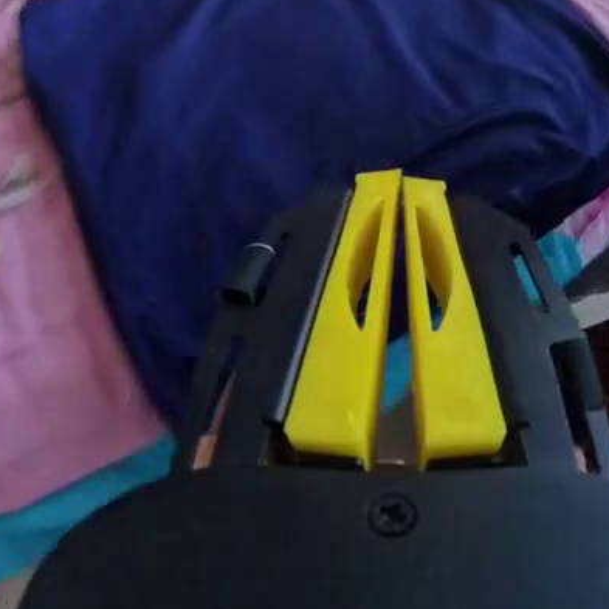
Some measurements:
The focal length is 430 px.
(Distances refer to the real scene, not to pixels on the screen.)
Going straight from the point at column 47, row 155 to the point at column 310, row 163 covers 182 millimeters.
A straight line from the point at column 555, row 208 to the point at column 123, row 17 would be 391 millimeters long.
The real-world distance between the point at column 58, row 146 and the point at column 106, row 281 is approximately 102 millimeters.
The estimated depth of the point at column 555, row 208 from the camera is 309 millimeters.
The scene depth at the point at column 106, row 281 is 253 millimeters.
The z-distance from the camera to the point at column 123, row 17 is 291 millimeters.
